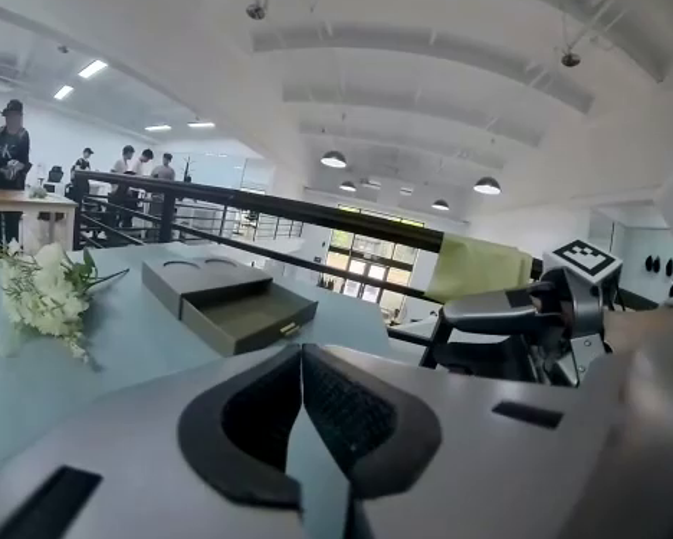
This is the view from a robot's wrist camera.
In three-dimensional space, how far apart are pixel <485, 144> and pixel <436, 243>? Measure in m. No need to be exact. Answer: about 5.1 m
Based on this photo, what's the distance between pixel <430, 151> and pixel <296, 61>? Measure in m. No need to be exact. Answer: about 3.4 m
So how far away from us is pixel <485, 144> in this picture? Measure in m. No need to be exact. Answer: about 4.0 m
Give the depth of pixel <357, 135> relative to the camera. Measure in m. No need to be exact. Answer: about 4.6 m
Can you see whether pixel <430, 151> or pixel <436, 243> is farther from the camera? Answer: pixel <430, 151>
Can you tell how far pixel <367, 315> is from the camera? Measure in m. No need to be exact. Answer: about 0.6 m
